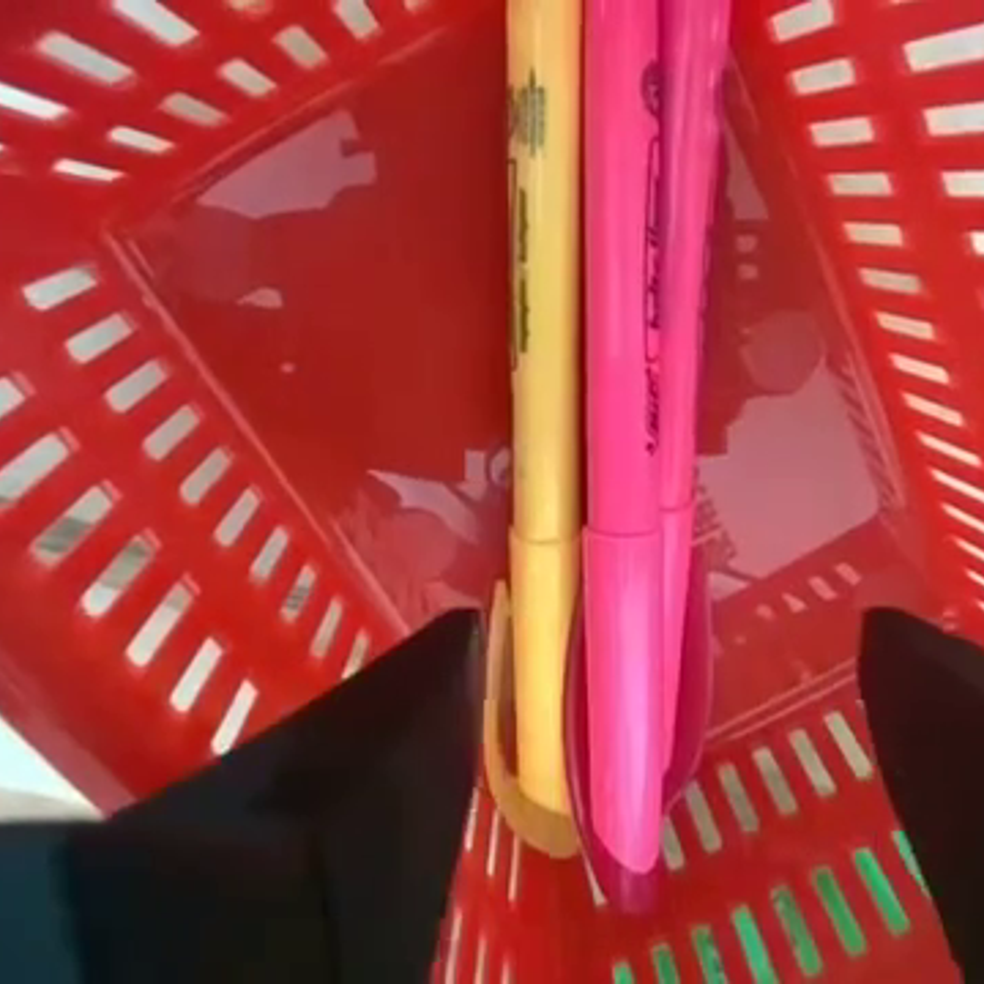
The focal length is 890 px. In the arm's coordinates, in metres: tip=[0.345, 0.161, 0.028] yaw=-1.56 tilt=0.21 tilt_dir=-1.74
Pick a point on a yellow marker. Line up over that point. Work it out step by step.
Yellow marker: pixel (542, 356)
Spot straight below the gripper: (643, 582)
Error right in the image ≈ -0.013 m
Error up in the image ≈ 0.032 m
Image right, in the arm's axes = (cos(yaw), sin(yaw)) = (cos(-1.56), sin(-1.56)) = (0.011, -1.000)
Image up, in the arm's axes = (-sin(yaw), cos(yaw)) = (1.000, 0.011)
Move = error right × image right + error up × image up = -0.013 × (0.011, -1.000) + 0.032 × (1.000, 0.011) = (0.032, 0.013) m
New position = tip + move = (0.345, 0.161) + (0.032, 0.013) = (0.377, 0.174) m
Length of the move = √(0.032² + 0.013²) = 0.035 m
Lined up before moving (within 0.02 m)? 0.035 ≥ 0.02, so no
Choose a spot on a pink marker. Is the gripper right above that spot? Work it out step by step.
Pink marker: pixel (635, 411)
Spot straight below the gripper: (643, 582)
Error right in the image ≈ -0.001 m
Error up in the image ≈ 0.025 m
Image right, in the arm's axes = (cos(yaw), sin(yaw)) = (cos(-1.56), sin(-1.56)) = (0.011, -1.000)
Image up, in the arm's axes = (-sin(yaw), cos(yaw)) = (1.000, 0.011)
Move = error right × image right + error up × image up = -0.001 × (0.011, -1.000) + 0.025 × (1.000, 0.011) = (0.025, 0.001) m
New position = tip + move = (0.345, 0.161) + (0.025, 0.001) = (0.370, 0.162) m
Length of the move = √(0.025² + 0.001²) = 0.025 m
Lined up (within 0.02 m)? 0.025 ≥ 0.02, so no
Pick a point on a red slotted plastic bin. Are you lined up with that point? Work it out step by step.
Red slotted plastic bin: pixel (211, 466)
Spot straight below the gripper: (643, 582)
Error right in the image ≈ -0.058 m
Error up in the image ≈ 0.019 m
Image right, in the arm's axes = (cos(yaw), sin(yaw)) = (cos(-1.56), sin(-1.56)) = (0.011, -1.000)
Image up, in the arm's axes = (-sin(yaw), cos(yaw)) = (1.000, 0.011)
Move = error right × image right + error up × image up = -0.058 × (0.011, -1.000) + 0.019 × (1.000, 0.011) = (0.018, 0.058) m
New position = tip + move = (0.345, 0.161) + (0.018, 0.058) = (0.363, 0.219) m
Length of the move = √(0.018² + 0.058²) = 0.061 m
Lined up (within 0.02 m)? 0.061 ≥ 0.02, so no
